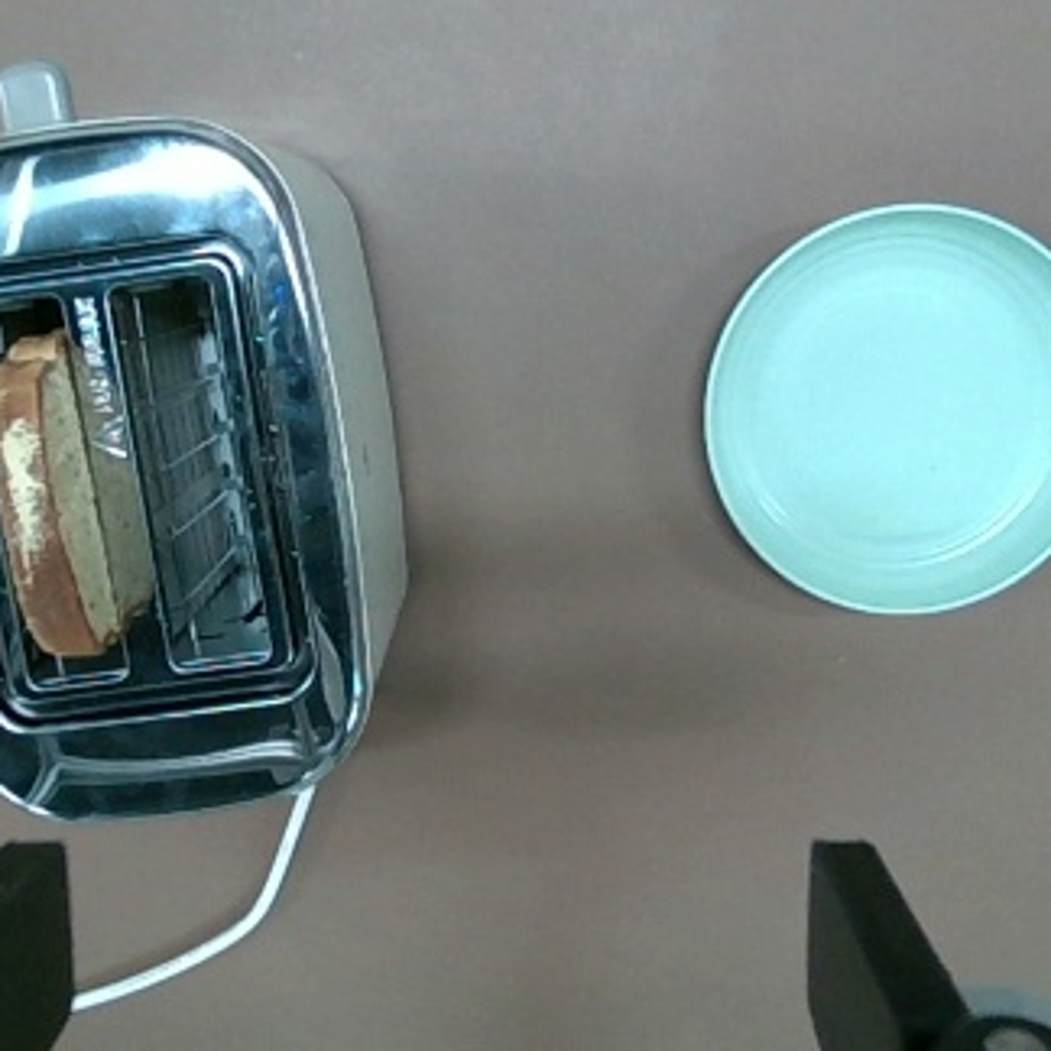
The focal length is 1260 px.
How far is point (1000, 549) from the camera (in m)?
0.62
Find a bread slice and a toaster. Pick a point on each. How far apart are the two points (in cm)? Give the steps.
Bread slice: pixel (76, 543), depth ≈ 40.5 cm
Toaster: pixel (193, 257), depth ≈ 42.8 cm
Difference across the image ≈ 10.0 cm
Depth difference = 42.8 - 40.5 = 2.3 cm
Straight-line distance = √(difference across the image² + depth difference²) = √(10.0² + 2.3²) = 10.3 cm
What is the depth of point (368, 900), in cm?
65.3
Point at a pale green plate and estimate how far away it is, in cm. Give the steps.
Location: (913, 381)
Opposite edges: (909, 205), (909, 611)
Span in the image = 611 - 205 = 406 px
Physical span ≈ 19.7 cm
Depth = focal length · physical span / span in the image = 1260 · 19.7 / 406 = 61.1 cm
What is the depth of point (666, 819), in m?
0.65
